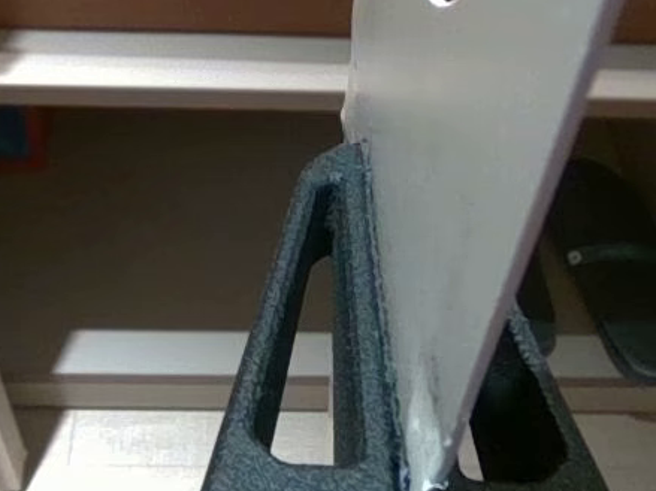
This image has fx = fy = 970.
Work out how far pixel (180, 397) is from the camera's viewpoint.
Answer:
Pixel (180, 397) sits about 0.969 meters away.
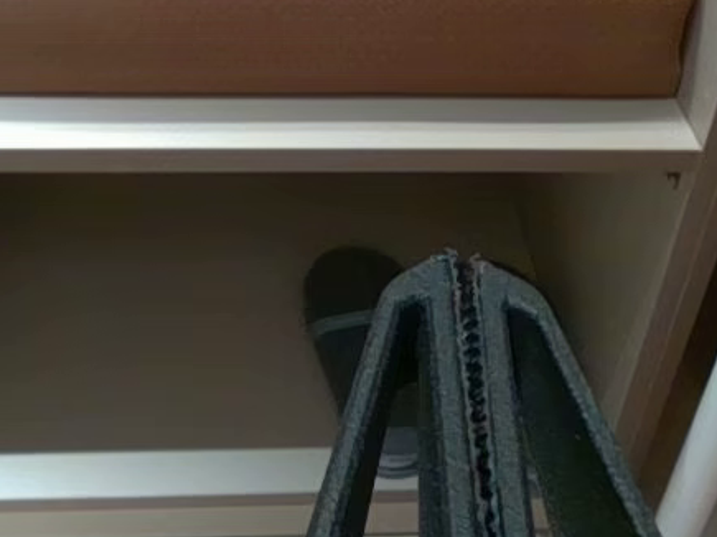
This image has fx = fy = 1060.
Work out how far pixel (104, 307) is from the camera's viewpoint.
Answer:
Pixel (104, 307) sits about 1.081 meters away.
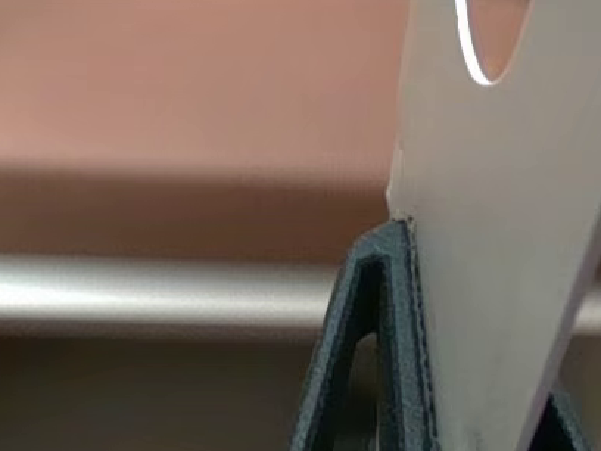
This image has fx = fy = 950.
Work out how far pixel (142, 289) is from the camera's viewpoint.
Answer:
Pixel (142, 289) sits about 0.747 meters away.
